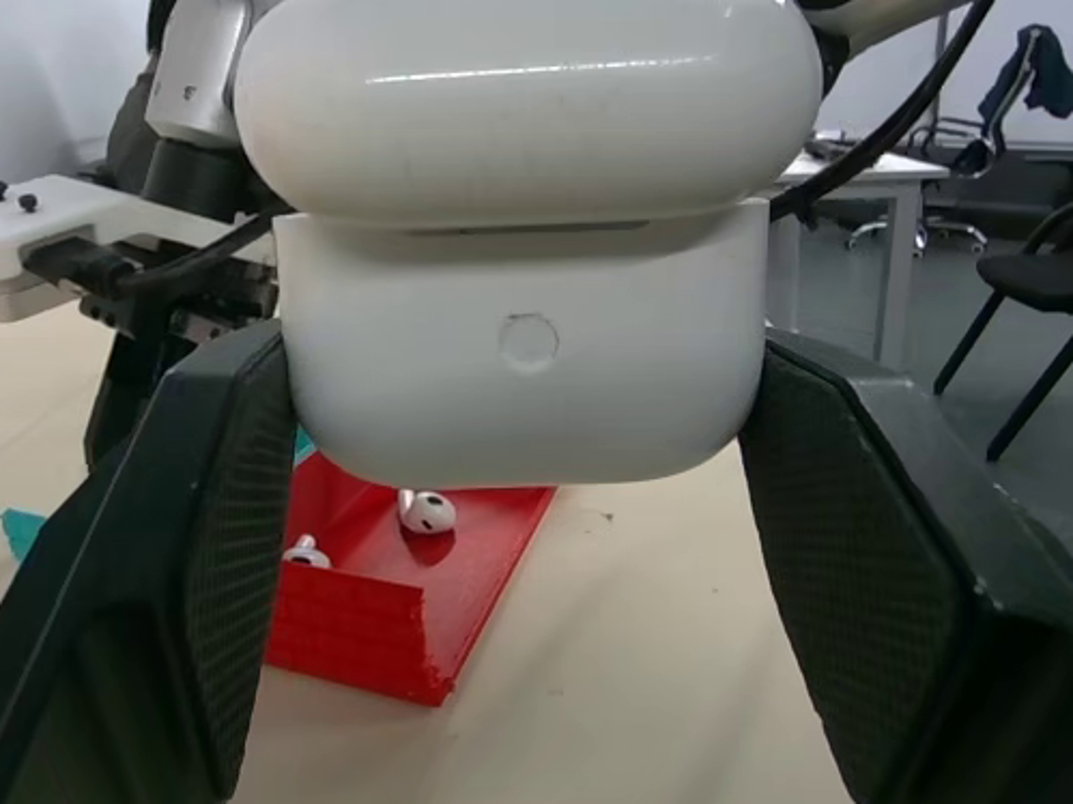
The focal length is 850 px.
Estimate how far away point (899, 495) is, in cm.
6.4
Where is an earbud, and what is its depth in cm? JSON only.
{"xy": [424, 512], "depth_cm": 31.7}
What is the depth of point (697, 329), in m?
0.084
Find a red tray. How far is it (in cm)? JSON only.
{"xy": [390, 620], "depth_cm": 22.9}
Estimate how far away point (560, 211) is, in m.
0.078
